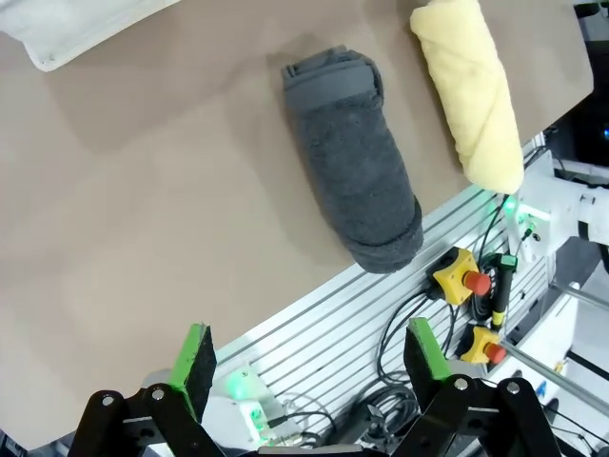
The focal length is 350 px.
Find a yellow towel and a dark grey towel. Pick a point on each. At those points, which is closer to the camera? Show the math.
Yellow towel: at (466, 69), depth ≈ 29.7 cm
Dark grey towel: at (333, 88), depth ≈ 24.0 cm
Comparison: 24.0 < 29.7
Closer to the camera: dark grey towel
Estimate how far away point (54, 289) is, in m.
0.26
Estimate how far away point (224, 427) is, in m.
0.44
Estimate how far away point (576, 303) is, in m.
0.85
